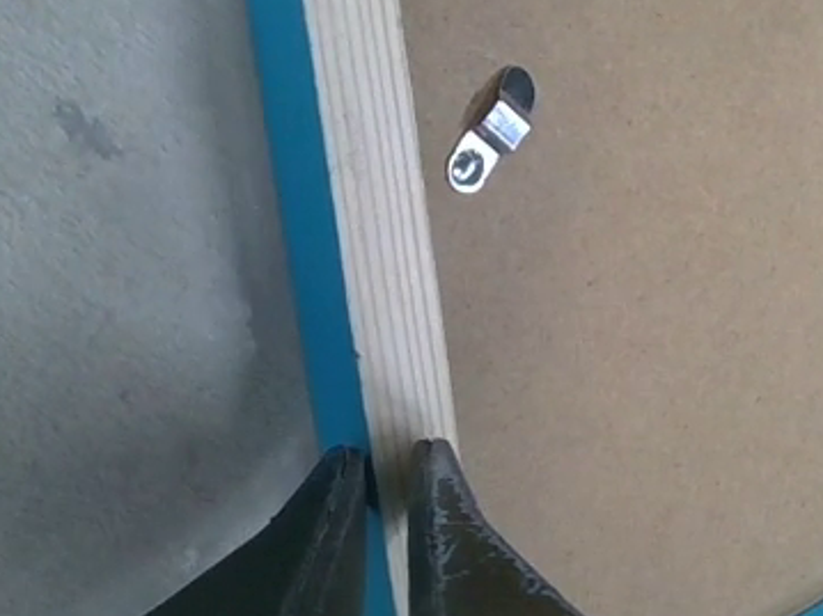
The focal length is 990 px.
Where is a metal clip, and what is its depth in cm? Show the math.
Location: (498, 129)
Endpoints: (461, 191), (529, 74)
Size in the image = √((529 − 461)² + (191 − 74)²) = 135 px
Real size ≈ 2.4 cm
Depth = focal length × real size ÷ size in the image = 990 × 2.4 ÷ 135 = 17.6 cm
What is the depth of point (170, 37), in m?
0.140
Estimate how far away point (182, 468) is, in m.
0.151
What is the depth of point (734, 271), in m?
0.199
